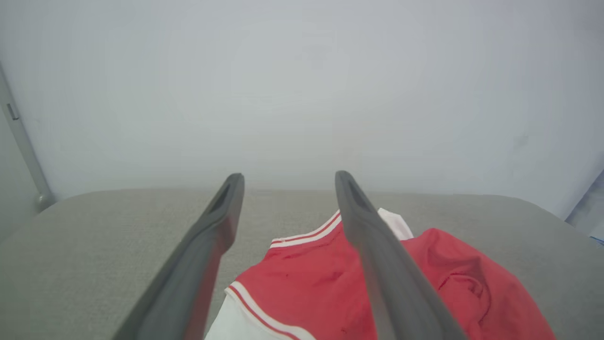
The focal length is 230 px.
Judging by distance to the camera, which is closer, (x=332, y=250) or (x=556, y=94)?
(x=332, y=250)

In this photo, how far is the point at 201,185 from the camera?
2.045 feet

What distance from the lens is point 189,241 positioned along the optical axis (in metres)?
0.070

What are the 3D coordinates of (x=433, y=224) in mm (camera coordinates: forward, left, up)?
(427, -246, -114)

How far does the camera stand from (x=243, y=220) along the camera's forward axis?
1.254 ft

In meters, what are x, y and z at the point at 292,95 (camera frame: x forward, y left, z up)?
(0.561, 0.021, 0.163)

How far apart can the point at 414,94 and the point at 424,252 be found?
1.508 feet

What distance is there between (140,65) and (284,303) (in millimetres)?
542

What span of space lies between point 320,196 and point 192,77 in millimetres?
384

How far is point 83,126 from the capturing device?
52.3 cm

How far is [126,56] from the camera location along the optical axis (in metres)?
0.477

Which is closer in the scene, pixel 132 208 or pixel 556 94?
pixel 132 208

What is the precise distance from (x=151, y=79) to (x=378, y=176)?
63.3 centimetres

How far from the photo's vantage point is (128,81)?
49.8 cm

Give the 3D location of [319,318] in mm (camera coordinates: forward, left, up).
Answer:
(240, -19, -163)

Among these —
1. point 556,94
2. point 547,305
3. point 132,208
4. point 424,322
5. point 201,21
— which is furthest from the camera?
point 556,94

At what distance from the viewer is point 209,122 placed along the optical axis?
1.837ft

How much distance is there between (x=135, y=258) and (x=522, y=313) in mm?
438

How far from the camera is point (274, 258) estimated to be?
1.018 ft

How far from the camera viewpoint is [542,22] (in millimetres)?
579

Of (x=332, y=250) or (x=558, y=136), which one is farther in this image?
(x=558, y=136)

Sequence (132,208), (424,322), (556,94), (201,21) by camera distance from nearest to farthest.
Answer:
(424,322)
(132,208)
(201,21)
(556,94)

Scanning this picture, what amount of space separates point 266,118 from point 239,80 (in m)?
0.108
